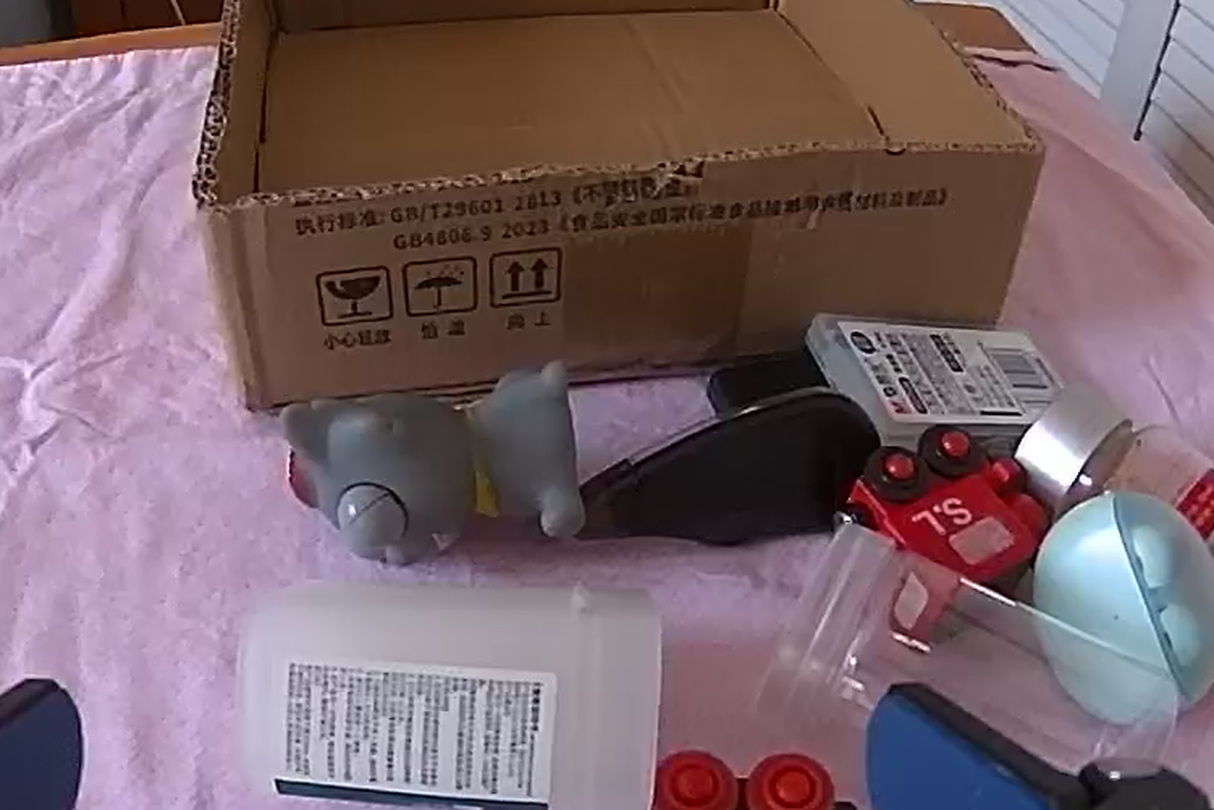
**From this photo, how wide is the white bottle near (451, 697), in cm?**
4.3 cm.

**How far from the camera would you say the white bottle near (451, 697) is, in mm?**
222 mm.

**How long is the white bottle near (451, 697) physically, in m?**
0.082 m.

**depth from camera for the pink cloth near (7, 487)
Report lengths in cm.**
34.0 cm.

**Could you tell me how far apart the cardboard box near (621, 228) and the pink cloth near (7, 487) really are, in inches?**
7.7 in.

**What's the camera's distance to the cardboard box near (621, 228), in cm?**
32.9 cm.

